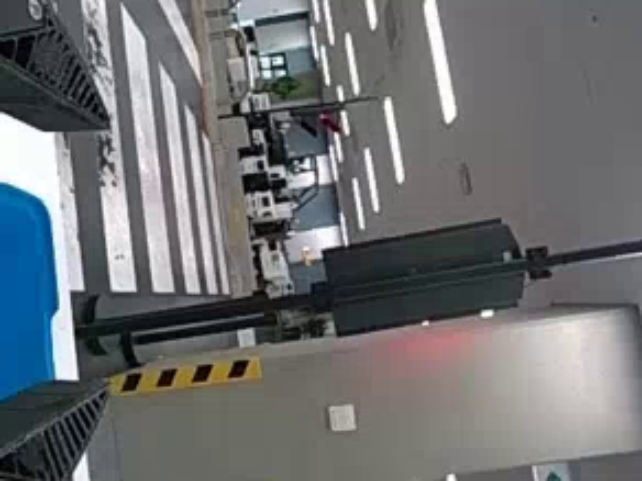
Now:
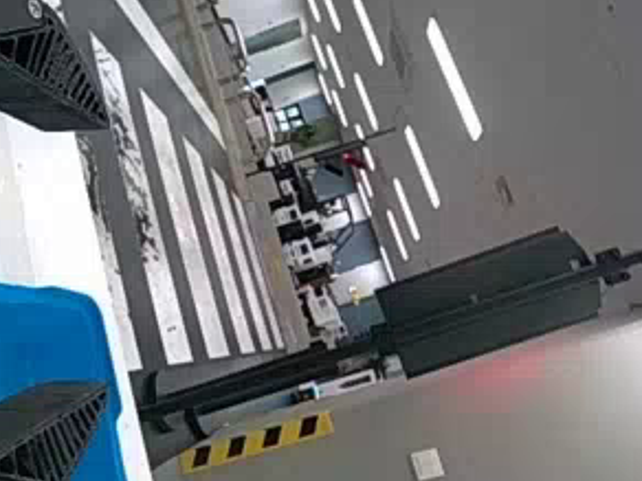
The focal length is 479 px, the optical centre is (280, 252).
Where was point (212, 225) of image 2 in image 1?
[176, 161]
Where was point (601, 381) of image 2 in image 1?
[510, 365]
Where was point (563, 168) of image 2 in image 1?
[522, 166]
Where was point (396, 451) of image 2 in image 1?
[315, 402]
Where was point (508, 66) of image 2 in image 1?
[493, 57]
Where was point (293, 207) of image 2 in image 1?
[261, 158]
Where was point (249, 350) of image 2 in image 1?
[194, 291]
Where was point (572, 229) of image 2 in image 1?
[512, 223]
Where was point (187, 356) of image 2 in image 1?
[131, 286]
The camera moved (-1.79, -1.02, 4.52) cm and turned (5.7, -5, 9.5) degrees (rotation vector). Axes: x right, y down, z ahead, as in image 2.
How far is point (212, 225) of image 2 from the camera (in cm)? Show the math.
Same point in image 1: (176, 161)
Lens distortion: small
Without the rotation = (176, 161) rotated by (-5.7, 5, -9.5) degrees = (211, 225)
Disparity in x = 211 - 212 = -1 px, too small to triangulate
Depth: about 479.5 cm
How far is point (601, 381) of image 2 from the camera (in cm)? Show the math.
Same point in image 1: (510, 365)
Lens distortion: small
Without the rotation = (510, 365) rotated by (-5.7, 5, -9.5) degrees = (592, 377)
Disparity in x = 592 - 601 = -9 px, too small to triangulate
Depth: about 215.5 cm
